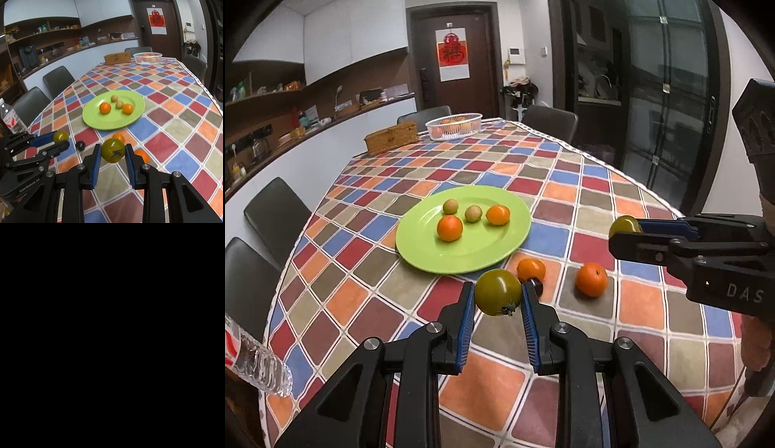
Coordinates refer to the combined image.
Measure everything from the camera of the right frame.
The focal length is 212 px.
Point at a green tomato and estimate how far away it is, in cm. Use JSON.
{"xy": [499, 292], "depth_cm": 10.8}
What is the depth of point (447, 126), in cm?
76.9
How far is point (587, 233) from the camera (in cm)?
31.6
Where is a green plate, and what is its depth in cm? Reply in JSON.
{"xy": [431, 255], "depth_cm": 28.7}
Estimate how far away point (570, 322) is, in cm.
20.9
